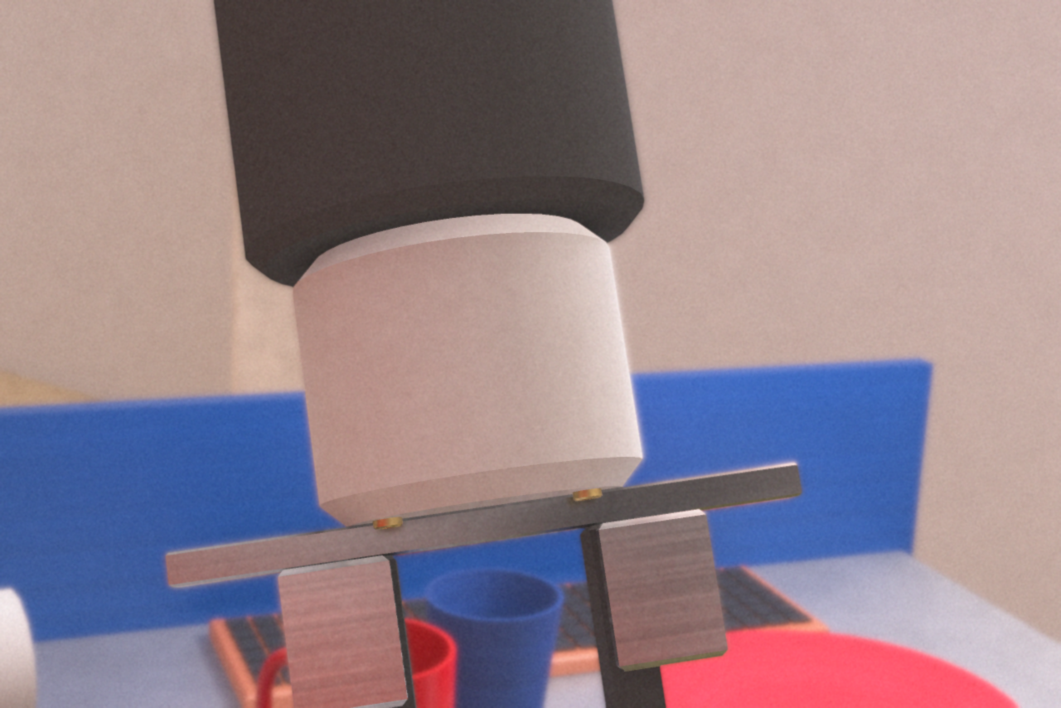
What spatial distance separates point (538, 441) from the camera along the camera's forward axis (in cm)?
25.5

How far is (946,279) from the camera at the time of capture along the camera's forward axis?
2.995 m

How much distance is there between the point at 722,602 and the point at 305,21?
99.8 centimetres

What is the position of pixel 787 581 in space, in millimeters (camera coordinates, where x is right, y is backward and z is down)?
(209, -1305, 186)

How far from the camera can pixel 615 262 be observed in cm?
341.8

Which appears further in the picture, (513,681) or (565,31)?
(513,681)

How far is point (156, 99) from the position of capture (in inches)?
163.89

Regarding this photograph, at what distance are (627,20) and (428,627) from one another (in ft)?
8.414

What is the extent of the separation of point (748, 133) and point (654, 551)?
2985 mm

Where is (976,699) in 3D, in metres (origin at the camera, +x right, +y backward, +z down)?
(0.299, -1.070, 0.231)

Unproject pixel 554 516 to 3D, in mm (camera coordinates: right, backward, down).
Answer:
(4, -275, 28)

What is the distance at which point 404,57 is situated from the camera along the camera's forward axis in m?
0.254

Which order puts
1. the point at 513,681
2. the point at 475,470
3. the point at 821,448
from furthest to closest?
the point at 821,448 → the point at 513,681 → the point at 475,470

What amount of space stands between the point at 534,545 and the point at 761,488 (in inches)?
38.72

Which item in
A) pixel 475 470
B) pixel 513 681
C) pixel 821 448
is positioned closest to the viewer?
pixel 475 470

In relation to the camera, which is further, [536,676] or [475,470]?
[536,676]

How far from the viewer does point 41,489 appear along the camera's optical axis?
109.9 cm

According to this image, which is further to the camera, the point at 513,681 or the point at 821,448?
the point at 821,448

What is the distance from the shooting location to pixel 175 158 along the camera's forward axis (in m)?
4.158

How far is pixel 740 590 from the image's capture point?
4.052ft

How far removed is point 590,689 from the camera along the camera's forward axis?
1091 millimetres

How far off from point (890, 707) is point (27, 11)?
3.889 metres

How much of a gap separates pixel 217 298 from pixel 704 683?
3.223m
